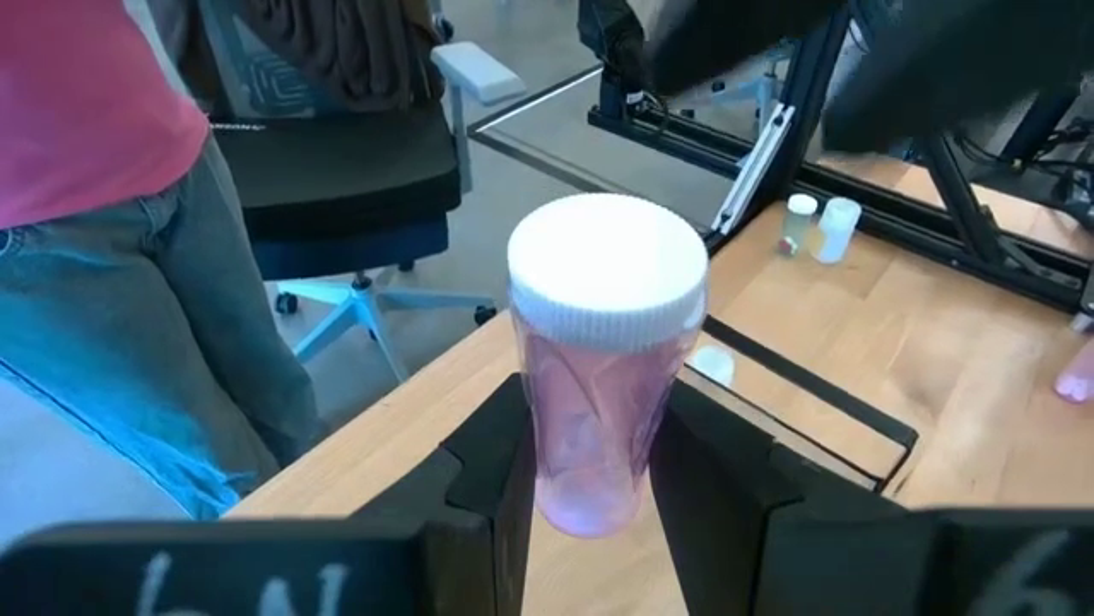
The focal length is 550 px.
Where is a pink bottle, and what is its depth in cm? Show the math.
Pixel: (605, 254)
Edge pixels: (523, 365), (681, 365)
Apparent size = 681 - 523 = 158 px
True size ≈ 2.2 cm
Depth = focal length × true size / apparent size = 550 × 2.2 / 158 = 7.7 cm
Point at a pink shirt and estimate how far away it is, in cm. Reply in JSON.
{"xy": [105, 134], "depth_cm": 59.0}
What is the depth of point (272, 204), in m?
1.001
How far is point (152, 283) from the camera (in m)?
0.716
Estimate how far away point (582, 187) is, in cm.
218.3
